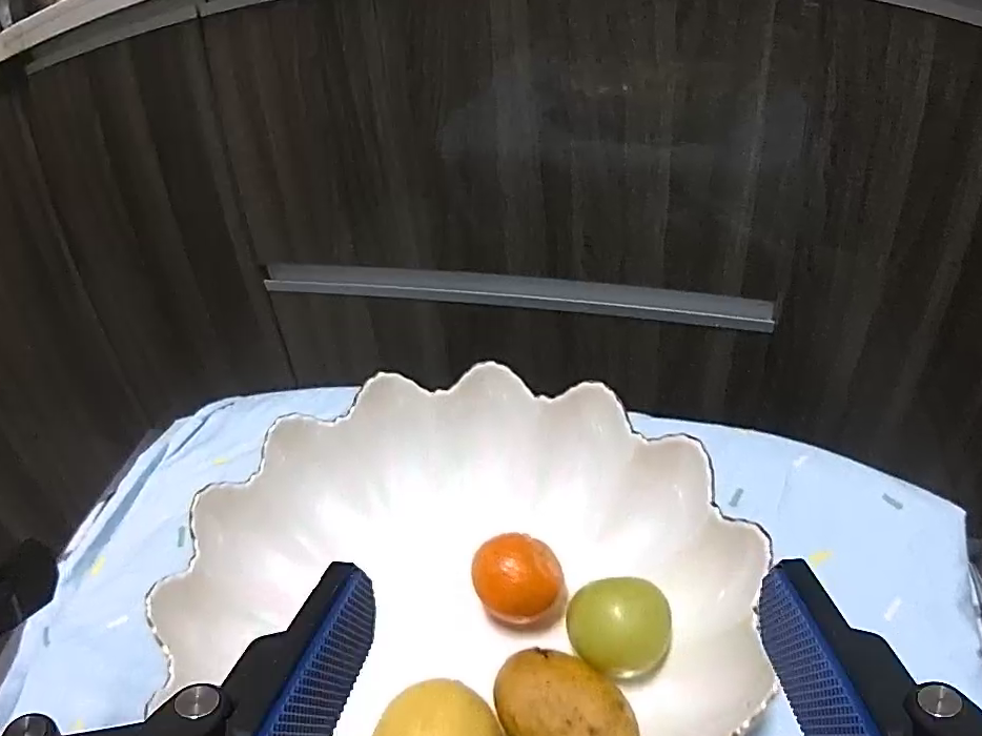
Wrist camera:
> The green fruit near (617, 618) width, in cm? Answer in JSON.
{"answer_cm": 4.6}
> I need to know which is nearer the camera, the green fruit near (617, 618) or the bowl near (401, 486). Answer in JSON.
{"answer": "green fruit"}
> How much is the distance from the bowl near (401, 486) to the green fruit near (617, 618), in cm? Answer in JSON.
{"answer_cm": 15.3}
